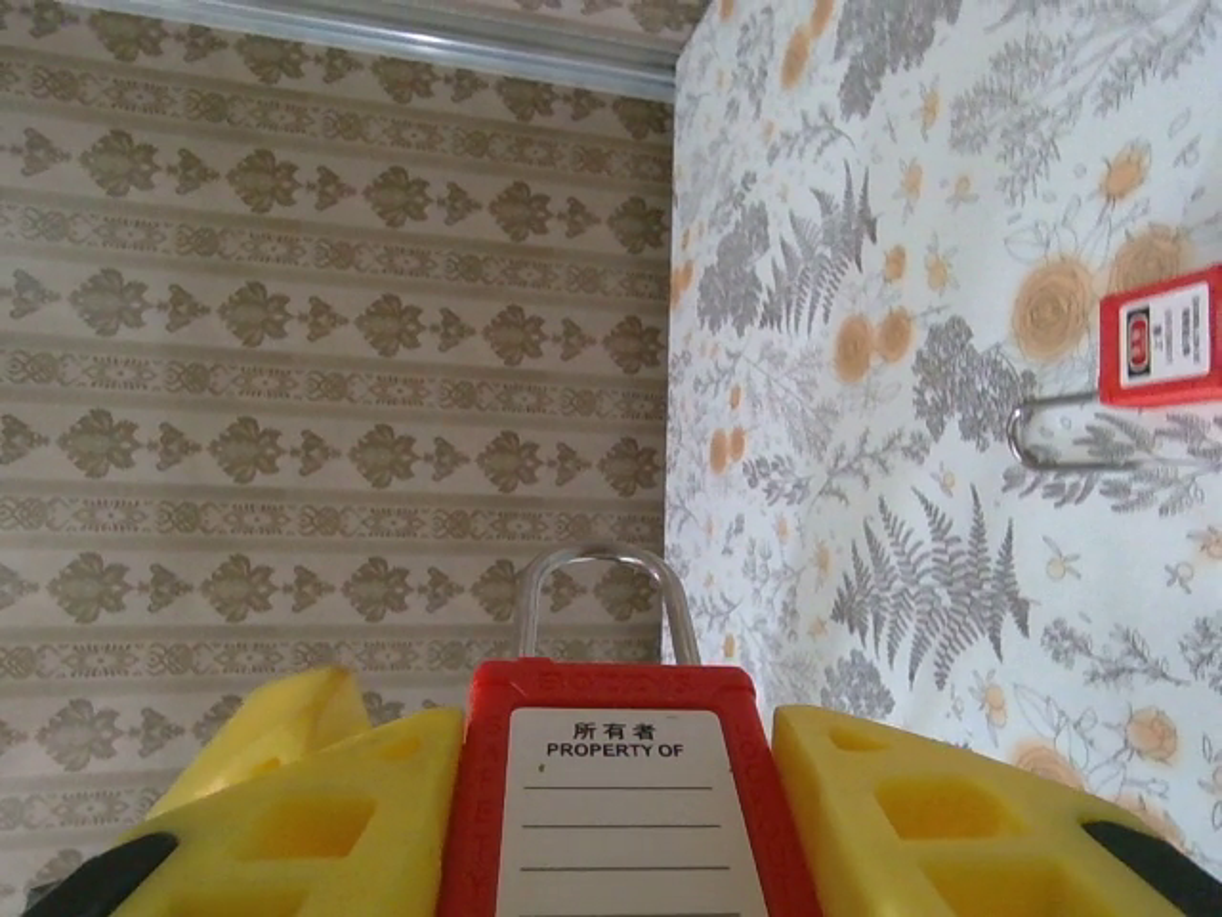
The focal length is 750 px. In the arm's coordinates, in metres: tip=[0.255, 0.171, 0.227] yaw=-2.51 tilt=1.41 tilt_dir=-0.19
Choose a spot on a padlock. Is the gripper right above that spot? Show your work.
Padlock: pixel (617, 788)
Where the gripper would land: (626, 742)
Gap right in the image ~ 0.011 m
Gap up in the image ~ -0.004 m
Image right, in the arm's axes = (cos(yaw), sin(yaw)) = (cos(-2.51), sin(-2.51)) = (-0.807, -0.590)
Image up, in the arm's axes = (-sin(yaw), cos(yaw)) = (0.590, -0.807)
Move = gap right * image right + gap up * image up = 0.011 * (-0.807, -0.590) + (-0.004) * (0.590, -0.807) = (-0.011, -0.003) m
Target = tip + move = (0.255, 0.171) + (-0.011, -0.003) = (0.244, 0.168) m
Distance to move = sqrt((-0.011)**2 + (-0.003)**2) = 0.011 m
Lined up (within 0.02 m)? 0.011 < 0.02, so yes
